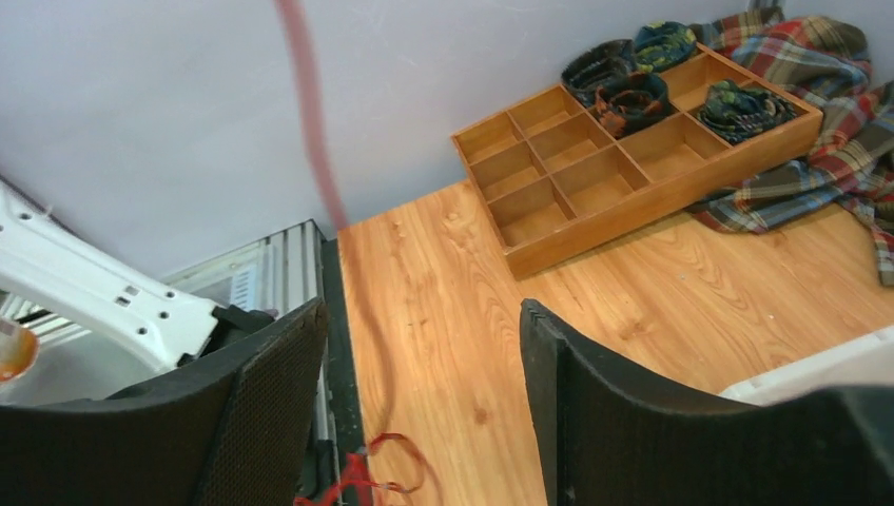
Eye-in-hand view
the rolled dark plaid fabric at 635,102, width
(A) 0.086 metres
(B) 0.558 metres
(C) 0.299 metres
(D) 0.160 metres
(A)
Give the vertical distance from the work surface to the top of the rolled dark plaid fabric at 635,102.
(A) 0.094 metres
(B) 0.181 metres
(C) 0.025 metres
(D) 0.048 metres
(A)
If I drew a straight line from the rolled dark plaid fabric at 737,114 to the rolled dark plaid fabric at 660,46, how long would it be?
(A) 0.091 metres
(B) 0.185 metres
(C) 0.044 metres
(B)
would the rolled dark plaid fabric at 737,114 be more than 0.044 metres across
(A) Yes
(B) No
(A)
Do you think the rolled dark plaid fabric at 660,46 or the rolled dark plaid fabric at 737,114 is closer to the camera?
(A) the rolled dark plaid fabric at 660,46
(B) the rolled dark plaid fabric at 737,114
(B)
